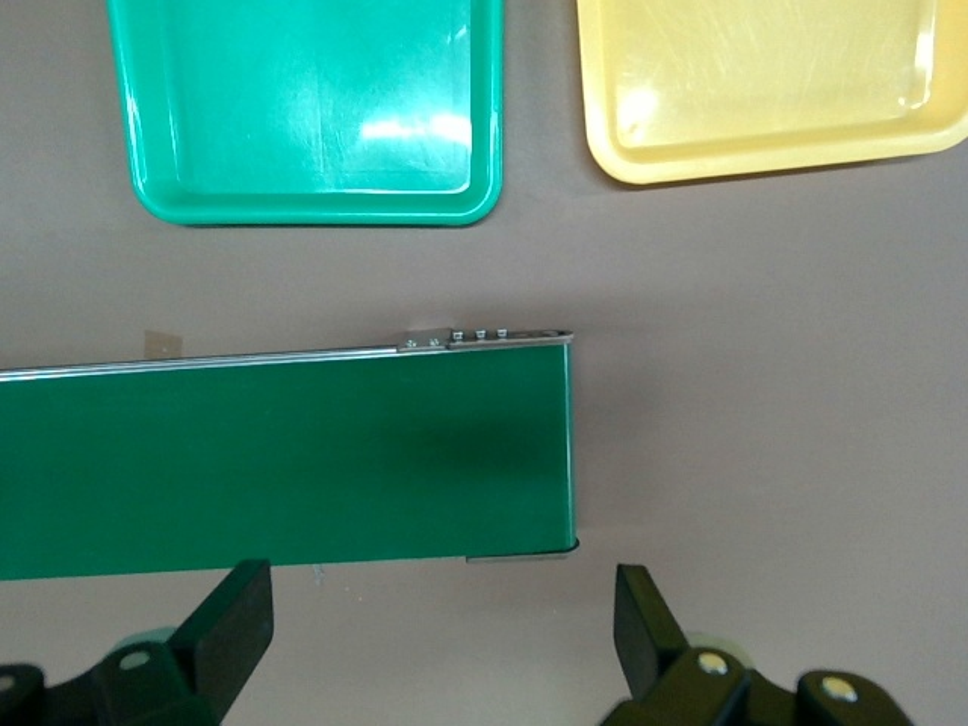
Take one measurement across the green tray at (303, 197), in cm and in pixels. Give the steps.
Real size ≈ 25.3 cm
Opposite edges: (123, 112), (502, 112)
Apparent size = 502 − 123 = 379 px
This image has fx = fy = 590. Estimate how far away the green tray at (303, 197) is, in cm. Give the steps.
Depth = focal length × real size / apparent size = 590 × 25.3 / 379 = 39.4 cm
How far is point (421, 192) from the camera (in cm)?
42.0
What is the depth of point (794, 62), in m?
0.396
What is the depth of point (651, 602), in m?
0.126
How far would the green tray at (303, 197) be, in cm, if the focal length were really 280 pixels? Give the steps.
Depth = focal length × real size / apparent size = 280 × 25.3 / 379 = 18.7 cm
